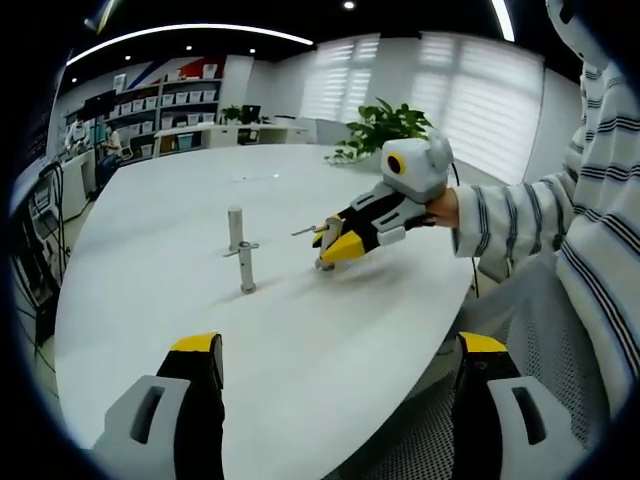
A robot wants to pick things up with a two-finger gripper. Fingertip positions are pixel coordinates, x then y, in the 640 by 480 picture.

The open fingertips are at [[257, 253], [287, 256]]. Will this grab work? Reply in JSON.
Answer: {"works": false, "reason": "misses"}

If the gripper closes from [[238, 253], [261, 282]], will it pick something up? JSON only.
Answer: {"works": true}

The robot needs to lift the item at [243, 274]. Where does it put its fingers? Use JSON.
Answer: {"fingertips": [[237, 280], [253, 253]]}

